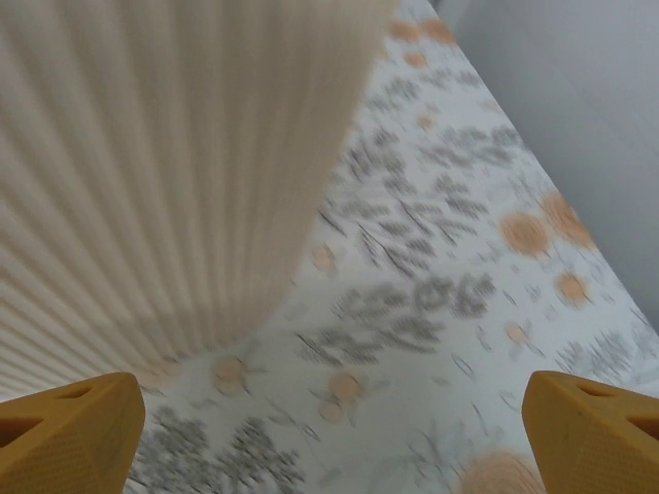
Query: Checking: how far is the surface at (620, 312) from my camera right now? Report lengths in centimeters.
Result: About 21.5 cm.
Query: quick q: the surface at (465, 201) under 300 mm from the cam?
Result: Yes.
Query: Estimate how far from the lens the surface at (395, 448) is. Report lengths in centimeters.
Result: About 15.9 cm.
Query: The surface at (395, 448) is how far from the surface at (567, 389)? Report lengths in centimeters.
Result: About 9.6 cm.
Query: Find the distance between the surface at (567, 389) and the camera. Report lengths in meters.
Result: About 0.080 m.
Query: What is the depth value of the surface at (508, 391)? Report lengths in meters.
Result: About 0.180 m.
